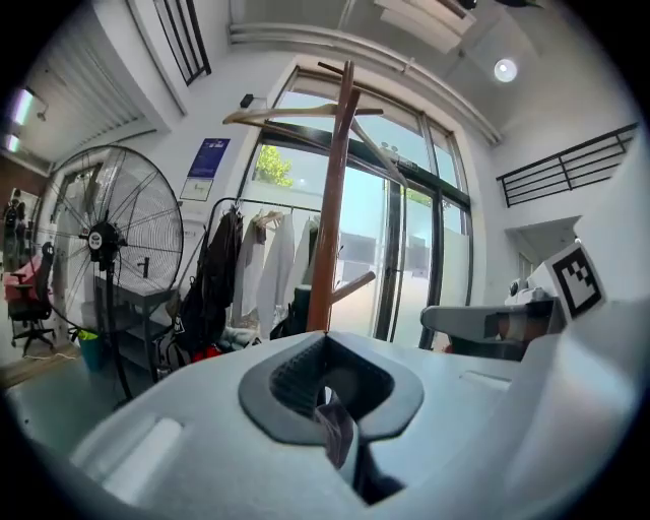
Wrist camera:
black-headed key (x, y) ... black-headed key not visible
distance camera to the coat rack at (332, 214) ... 22 centimetres
